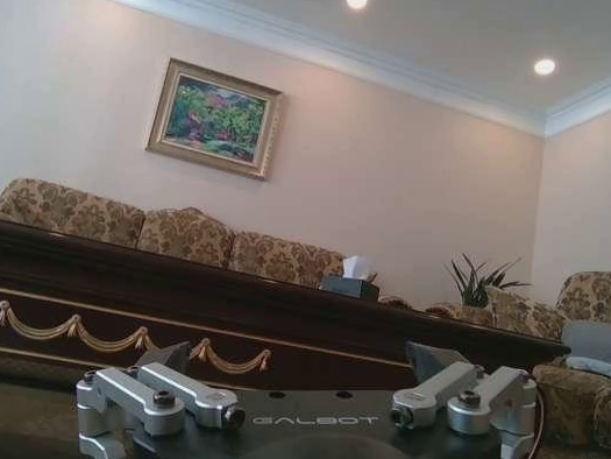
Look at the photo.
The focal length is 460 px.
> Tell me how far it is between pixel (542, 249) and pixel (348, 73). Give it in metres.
Around 1.93 m.
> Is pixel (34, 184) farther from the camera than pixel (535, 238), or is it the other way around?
Pixel (535, 238).
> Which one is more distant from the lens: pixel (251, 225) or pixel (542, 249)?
Pixel (542, 249).
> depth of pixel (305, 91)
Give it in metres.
Around 3.19 m.
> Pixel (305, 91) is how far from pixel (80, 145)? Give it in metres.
Around 1.51 m.
